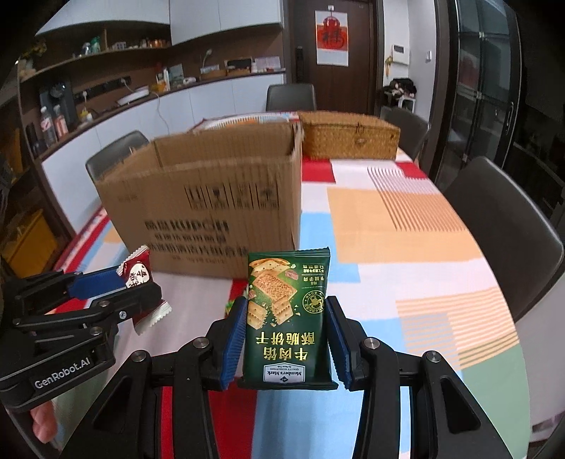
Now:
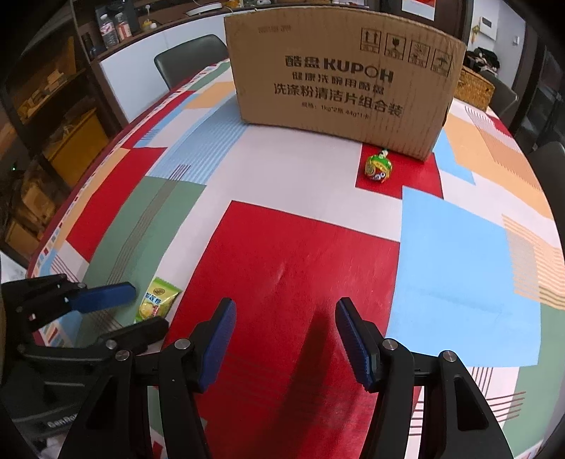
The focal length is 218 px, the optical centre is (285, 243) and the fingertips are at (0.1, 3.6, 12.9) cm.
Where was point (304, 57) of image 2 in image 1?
[156, 221]
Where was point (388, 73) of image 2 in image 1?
[222, 223]
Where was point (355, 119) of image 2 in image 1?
[215, 264]
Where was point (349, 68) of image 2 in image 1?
[191, 226]
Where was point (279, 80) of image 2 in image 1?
[149, 241]
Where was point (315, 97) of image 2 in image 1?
[178, 252]
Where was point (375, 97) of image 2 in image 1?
[222, 245]
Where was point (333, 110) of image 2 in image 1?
[196, 260]
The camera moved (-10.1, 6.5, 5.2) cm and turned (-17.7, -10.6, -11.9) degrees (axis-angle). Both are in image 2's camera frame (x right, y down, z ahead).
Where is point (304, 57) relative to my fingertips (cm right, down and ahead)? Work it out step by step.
Match in image 1: (156, 221)
Lens distortion: too large to triangulate
Depth by eye: about 14.6 cm
Right of the camera: about 1.7 cm
Down from the camera: about -17.1 cm
Offset = (right, down, depth) - fingertips = (1.7, -17.1, 14.6) - (0.1, 3.6, 12.9) = (1.6, -20.7, 1.7) cm
Is that point where the fingertips would close? no
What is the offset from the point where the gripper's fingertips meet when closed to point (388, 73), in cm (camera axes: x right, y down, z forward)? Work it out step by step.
Match in image 1: (222, 223)
Lens distortion: too large to triangulate
Depth by eye: about 13.1 cm
Right of the camera: about 9.0 cm
Down from the camera: about -14.8 cm
Offset = (right, down, depth) - fingertips = (9.0, -14.8, 13.1) - (0.1, 3.6, 12.9) = (8.9, -18.4, 0.2) cm
Is that point where the fingertips would close? no
